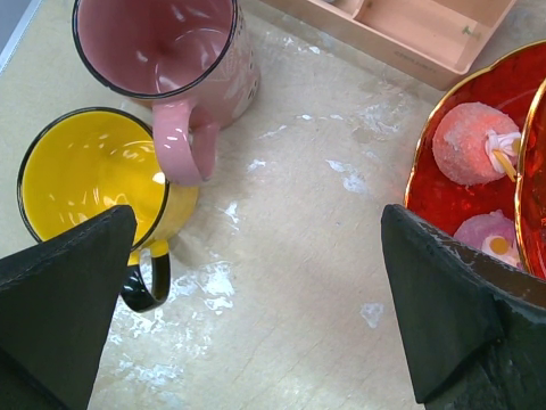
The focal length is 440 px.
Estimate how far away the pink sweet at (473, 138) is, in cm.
29.2
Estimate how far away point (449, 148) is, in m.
0.289
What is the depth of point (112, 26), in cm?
25.4
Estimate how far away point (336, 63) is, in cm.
33.9
